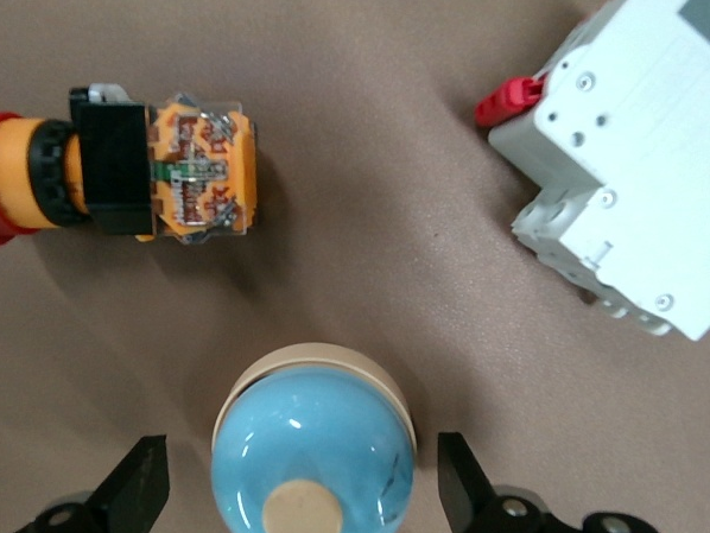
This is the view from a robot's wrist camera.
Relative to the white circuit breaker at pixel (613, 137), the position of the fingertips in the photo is lower.
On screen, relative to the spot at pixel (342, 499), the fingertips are higher.
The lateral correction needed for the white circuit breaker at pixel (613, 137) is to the right.
